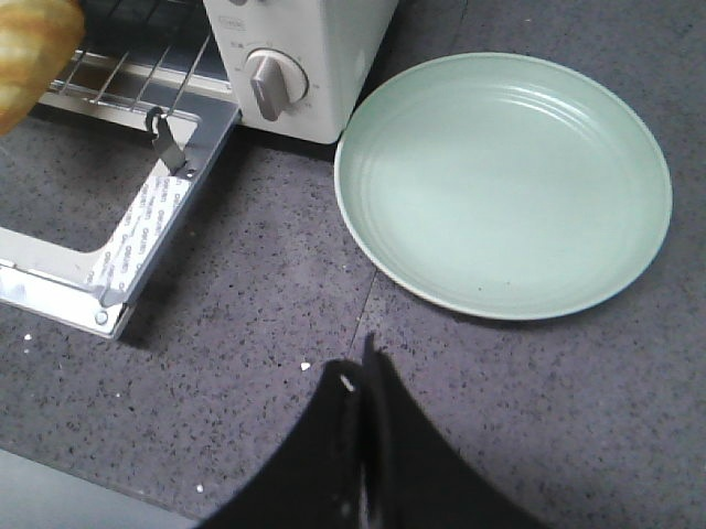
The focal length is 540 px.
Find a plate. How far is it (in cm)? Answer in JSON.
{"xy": [503, 186], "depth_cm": 34.9}
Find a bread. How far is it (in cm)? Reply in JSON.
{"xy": [40, 30], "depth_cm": 28.9}
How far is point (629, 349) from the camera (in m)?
0.298
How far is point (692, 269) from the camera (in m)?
0.321
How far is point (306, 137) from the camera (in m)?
0.341
